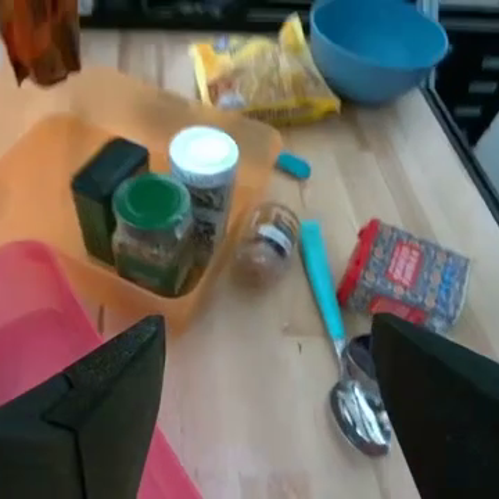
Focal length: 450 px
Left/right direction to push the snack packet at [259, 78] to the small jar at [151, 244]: left.
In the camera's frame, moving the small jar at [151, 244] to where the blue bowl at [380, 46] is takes 9.1 inches right, 9.8 inches up and 11.2 inches forward.
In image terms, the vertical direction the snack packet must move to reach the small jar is down.
